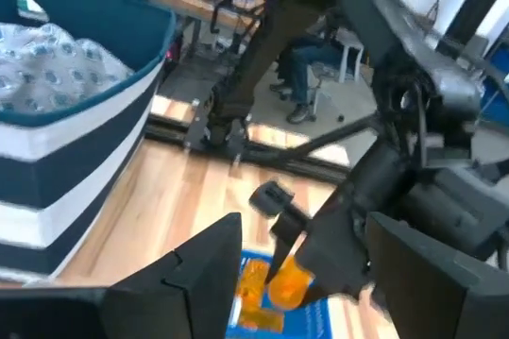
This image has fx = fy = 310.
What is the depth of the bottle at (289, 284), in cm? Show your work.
Physical span ≈ 3.7 cm
Endpoints: (276, 275), (303, 295)
Apparent span = sqrt((303 - 276)^2 + (295 - 275)^2) = 34 px
Distance = focal length * physical span / apparent span = 310 * 3.7 / 34 = 33.7 cm
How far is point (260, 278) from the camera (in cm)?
39.9
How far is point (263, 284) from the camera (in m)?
0.40
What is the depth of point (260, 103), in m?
2.79
